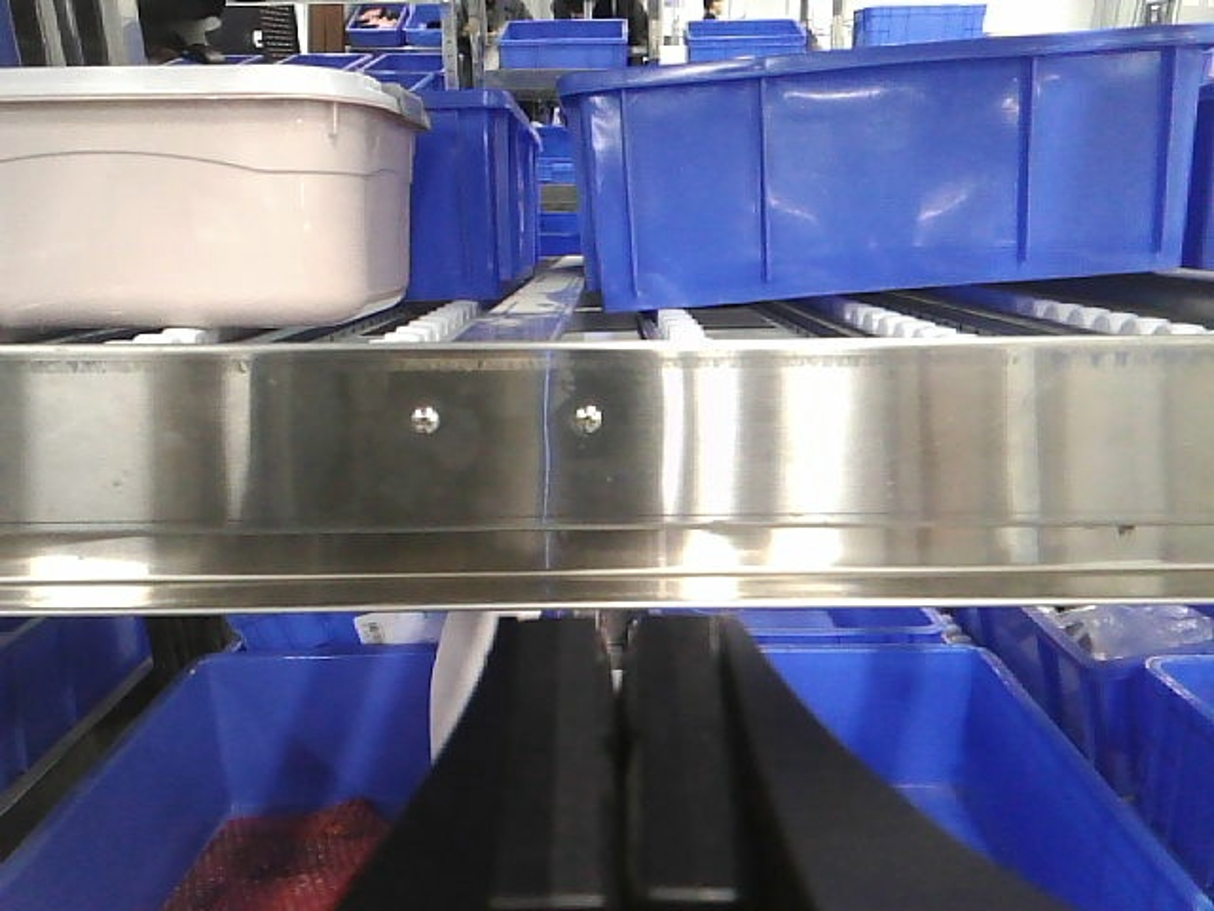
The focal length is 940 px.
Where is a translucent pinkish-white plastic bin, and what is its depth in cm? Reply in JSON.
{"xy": [200, 192], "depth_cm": 55.8}
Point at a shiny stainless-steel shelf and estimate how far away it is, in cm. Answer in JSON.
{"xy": [757, 467], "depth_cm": 33.6}
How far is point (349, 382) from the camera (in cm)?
32.5
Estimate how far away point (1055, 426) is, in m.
0.333
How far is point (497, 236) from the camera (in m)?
0.814
